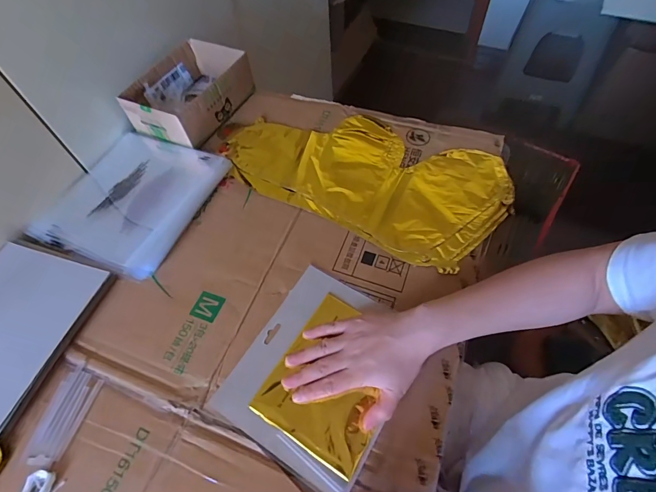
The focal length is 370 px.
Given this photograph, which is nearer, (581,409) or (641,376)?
(641,376)

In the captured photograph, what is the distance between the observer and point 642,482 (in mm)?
234

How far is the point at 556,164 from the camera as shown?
927 millimetres

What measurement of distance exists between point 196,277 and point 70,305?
153mm

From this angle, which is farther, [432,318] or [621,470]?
[432,318]

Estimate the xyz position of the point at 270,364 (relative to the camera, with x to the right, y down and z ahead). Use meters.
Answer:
(-0.064, 0.132, 0.409)

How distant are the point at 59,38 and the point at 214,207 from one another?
0.35 metres

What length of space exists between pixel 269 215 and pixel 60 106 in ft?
1.21

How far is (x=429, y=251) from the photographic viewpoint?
1.577ft

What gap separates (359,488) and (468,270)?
0.27m

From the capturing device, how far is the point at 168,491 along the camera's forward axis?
34.9cm

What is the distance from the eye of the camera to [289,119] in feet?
2.16

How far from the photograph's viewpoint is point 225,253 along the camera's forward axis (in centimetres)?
49.1

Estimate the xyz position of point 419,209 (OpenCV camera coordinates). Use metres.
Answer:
(0.128, -0.051, 0.515)

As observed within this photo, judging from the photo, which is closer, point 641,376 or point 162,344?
point 641,376

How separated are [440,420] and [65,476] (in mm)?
377

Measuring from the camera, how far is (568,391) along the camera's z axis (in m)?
0.34

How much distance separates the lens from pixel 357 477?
35.2 cm

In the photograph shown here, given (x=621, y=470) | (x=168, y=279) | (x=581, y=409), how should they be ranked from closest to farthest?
(x=621, y=470) < (x=581, y=409) < (x=168, y=279)

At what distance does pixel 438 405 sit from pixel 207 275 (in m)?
0.31

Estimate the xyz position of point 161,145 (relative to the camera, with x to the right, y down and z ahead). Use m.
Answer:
(-0.277, -0.168, 0.613)

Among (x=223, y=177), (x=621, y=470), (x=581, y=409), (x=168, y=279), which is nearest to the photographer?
(x=621, y=470)

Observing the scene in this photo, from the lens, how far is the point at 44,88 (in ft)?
1.79
